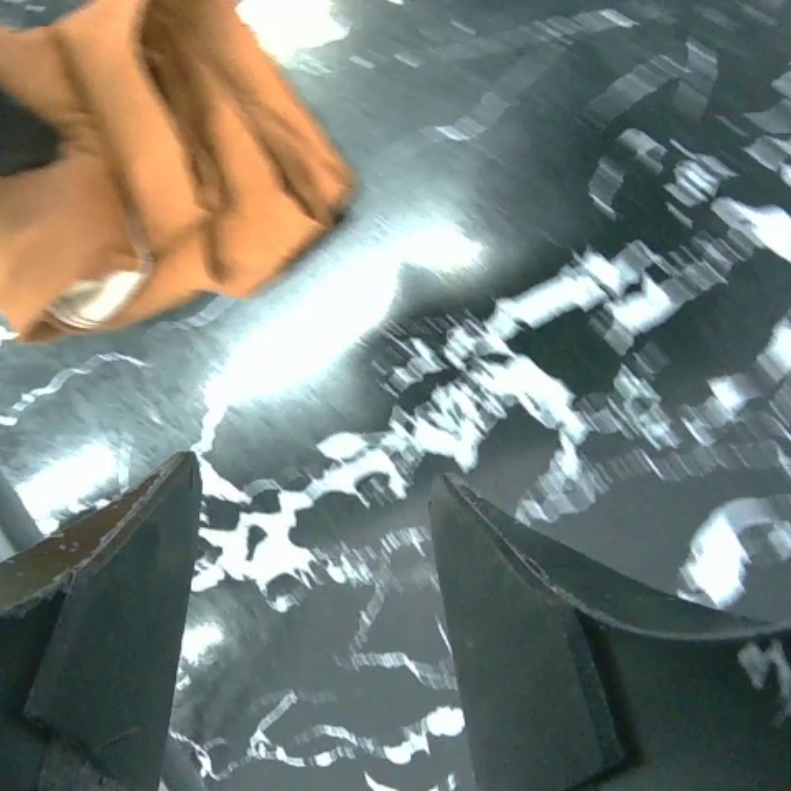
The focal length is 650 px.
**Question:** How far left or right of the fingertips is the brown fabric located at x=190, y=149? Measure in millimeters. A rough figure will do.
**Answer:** Around 37 mm to the left.

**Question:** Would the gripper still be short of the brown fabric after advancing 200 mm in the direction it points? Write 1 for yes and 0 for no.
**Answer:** 0

